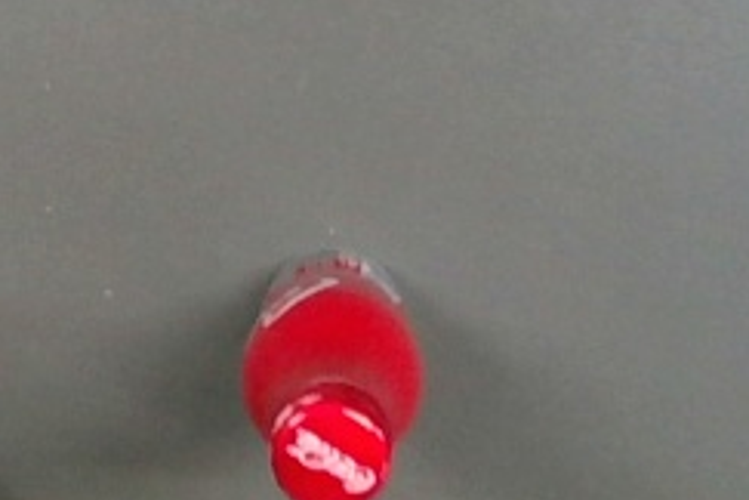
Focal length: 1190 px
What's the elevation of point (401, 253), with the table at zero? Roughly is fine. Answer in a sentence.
Relative to the table, the height of point (401, 253) is 0 centimeters.
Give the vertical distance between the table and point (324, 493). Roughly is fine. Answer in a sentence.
Relative to the table, the height of point (324, 493) is 18 centimeters.
